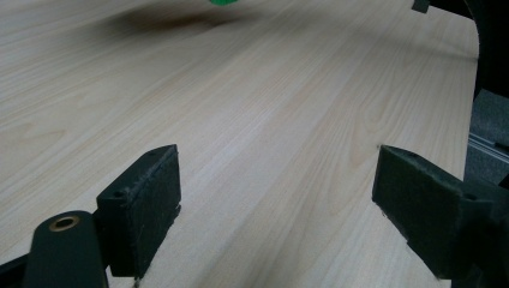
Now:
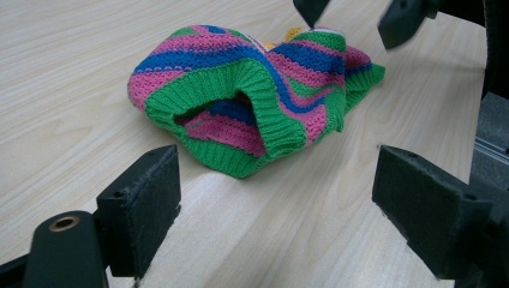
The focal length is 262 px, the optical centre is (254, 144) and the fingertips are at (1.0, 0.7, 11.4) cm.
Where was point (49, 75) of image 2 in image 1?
[19, 74]
